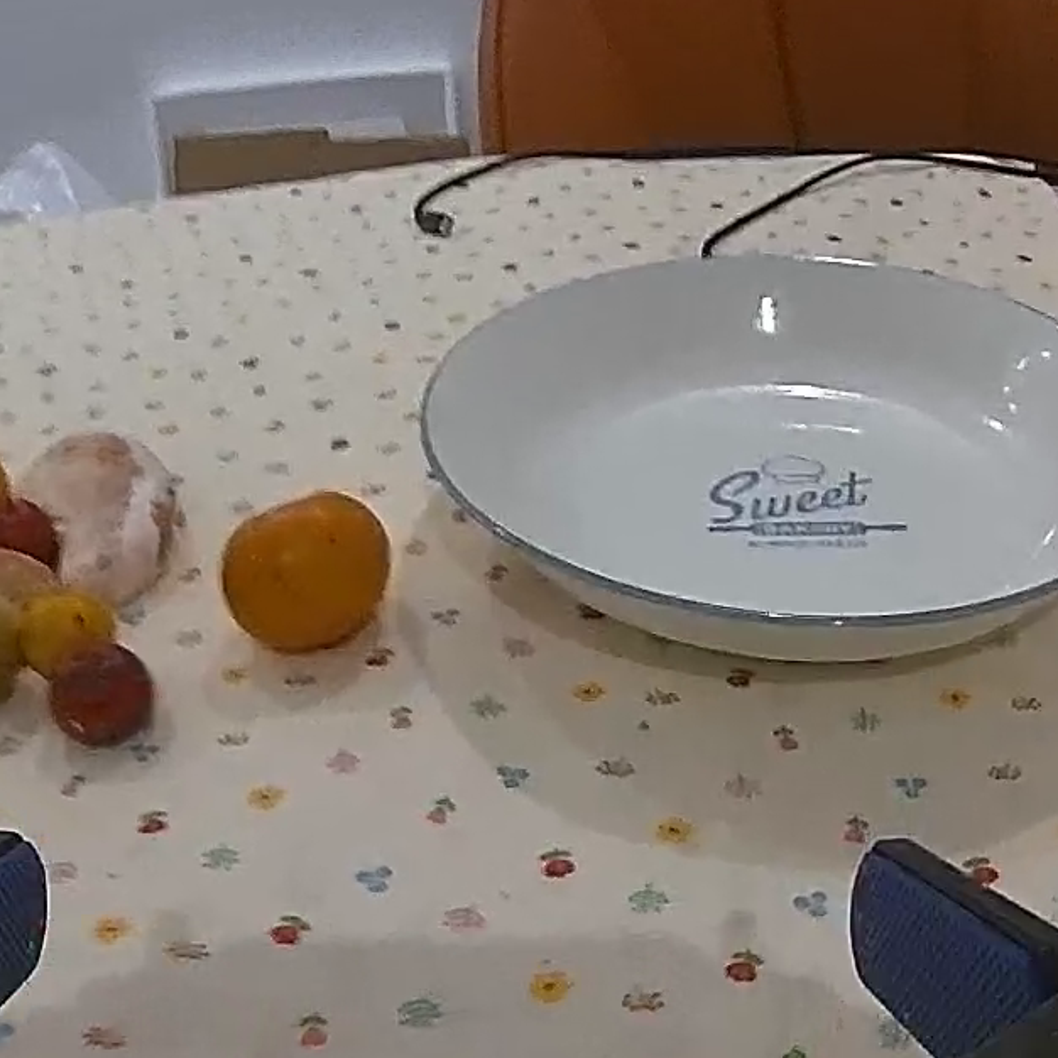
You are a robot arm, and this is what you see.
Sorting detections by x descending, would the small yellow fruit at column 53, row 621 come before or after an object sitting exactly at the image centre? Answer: after
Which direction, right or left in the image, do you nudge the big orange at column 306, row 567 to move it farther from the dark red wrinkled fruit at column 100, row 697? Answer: right
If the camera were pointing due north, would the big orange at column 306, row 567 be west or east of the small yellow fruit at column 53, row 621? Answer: east
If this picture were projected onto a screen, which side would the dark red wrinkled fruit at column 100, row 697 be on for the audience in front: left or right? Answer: left
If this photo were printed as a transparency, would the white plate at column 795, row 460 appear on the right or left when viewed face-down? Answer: left
